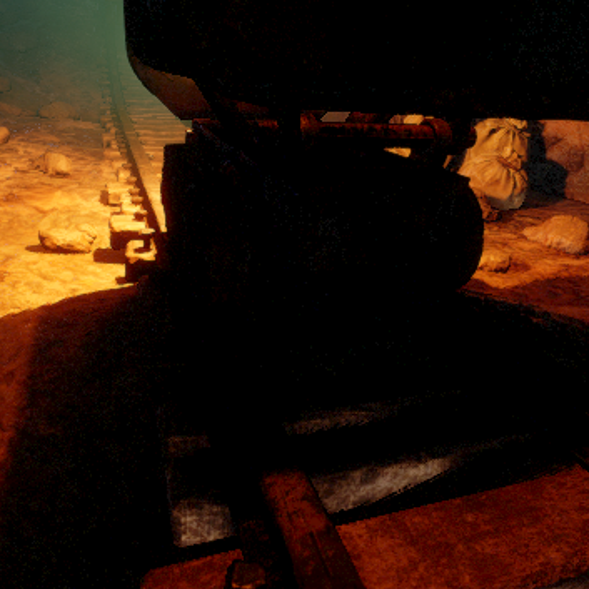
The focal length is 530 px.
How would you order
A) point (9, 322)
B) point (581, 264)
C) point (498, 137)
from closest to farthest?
point (9, 322)
point (581, 264)
point (498, 137)

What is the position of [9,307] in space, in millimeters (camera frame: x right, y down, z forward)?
(-958, 39, 1796)

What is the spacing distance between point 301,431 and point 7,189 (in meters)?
2.74

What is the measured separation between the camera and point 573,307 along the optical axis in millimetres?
2335

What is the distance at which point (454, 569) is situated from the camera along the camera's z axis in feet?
2.85

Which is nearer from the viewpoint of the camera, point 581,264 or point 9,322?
point 9,322

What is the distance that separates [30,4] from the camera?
877 centimetres

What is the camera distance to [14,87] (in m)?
6.69

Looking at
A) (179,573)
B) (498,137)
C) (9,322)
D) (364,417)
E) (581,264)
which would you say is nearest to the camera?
(179,573)

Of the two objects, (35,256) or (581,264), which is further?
(581,264)

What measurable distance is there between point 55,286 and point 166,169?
0.60 meters

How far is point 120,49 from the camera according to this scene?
27.4 ft

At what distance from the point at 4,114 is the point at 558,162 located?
18.4 ft

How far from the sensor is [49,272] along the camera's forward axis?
2.17 meters

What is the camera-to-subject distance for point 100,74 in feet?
25.6

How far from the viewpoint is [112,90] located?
709 centimetres

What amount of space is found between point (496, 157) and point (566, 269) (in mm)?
1457

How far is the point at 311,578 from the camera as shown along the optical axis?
73 cm

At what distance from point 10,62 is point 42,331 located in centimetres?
762

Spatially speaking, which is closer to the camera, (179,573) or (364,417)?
(179,573)

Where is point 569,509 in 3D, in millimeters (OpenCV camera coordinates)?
(508, 393, 1005)

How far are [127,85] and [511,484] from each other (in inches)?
306

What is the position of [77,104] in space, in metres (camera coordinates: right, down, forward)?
(-2.84, -2.51, 6.88)
